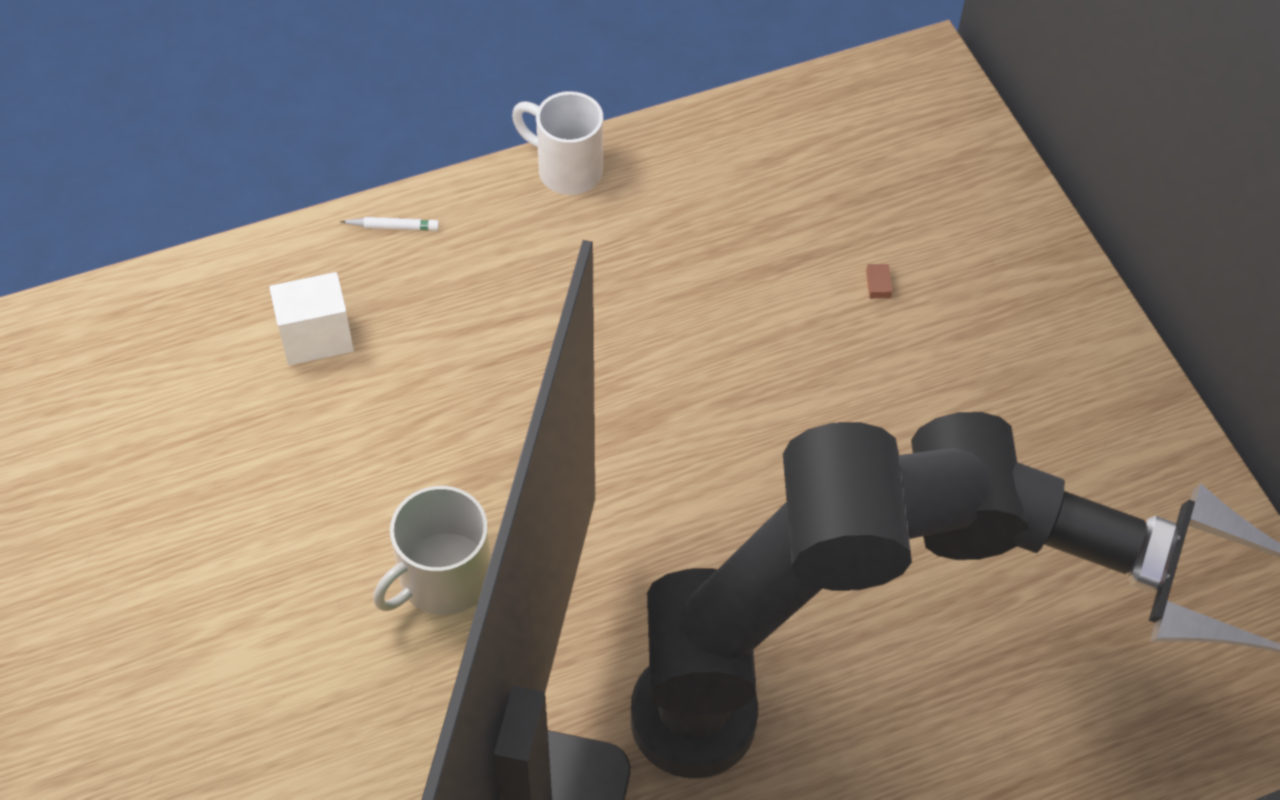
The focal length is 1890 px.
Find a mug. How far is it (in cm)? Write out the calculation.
Pixel: (566, 141)
Endpoints: (552, 96), (576, 194)
Size in pixels = sqrt((576 - 552)^2 + (194 - 96)^2) = 101 px
Actual size ≈ 10.5 cm
Distance from the camera = focal length * actual size / size in pixels = 1890 * 10.5 / 101 = 196.5 cm
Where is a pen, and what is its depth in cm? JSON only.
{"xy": [395, 223], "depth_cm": 196.2}
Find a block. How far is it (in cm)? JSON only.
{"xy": [879, 281], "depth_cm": 192.9}
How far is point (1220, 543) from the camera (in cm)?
178.2
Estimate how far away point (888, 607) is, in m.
1.740
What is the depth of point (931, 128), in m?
2.057
